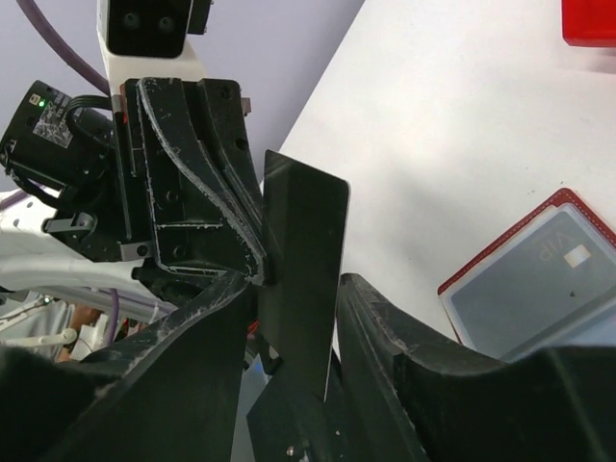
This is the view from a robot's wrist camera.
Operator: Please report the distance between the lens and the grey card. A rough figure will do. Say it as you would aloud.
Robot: Nine inches.
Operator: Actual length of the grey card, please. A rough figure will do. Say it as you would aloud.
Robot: Three inches.
